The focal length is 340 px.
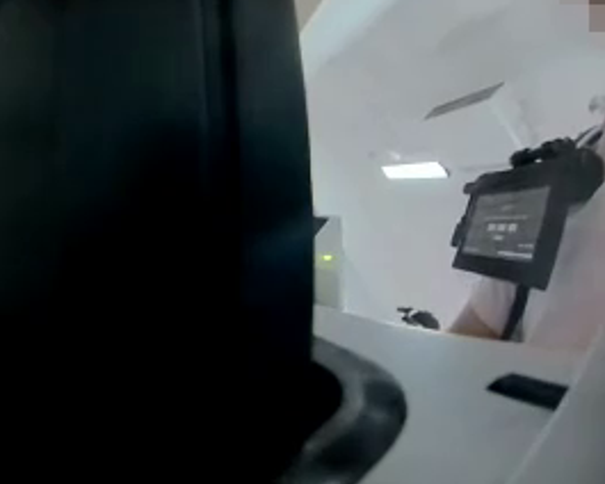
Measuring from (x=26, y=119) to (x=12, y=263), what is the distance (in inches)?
1.02

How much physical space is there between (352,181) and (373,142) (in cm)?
65.3

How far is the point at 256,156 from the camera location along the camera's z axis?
2.28 inches

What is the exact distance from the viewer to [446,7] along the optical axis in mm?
2469

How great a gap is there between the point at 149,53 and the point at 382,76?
13.341 ft

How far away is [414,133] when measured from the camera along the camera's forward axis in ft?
11.998

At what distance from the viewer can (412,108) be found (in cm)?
358.1

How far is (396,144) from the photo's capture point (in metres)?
4.068

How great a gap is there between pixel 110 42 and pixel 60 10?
0.012 meters

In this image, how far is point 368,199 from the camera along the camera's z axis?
15.421 feet

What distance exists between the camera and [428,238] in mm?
4511

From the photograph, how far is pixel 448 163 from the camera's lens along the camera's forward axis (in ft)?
11.640

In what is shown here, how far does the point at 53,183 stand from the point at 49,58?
0.075 ft

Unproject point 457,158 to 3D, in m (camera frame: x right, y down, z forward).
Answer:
(1.472, -0.681, 3.378)

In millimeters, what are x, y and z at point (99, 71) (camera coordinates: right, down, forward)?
(-32, -27, 45)

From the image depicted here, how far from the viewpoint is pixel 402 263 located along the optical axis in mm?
5034

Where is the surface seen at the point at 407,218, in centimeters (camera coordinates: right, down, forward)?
(125.9, -24.9, 452.3)
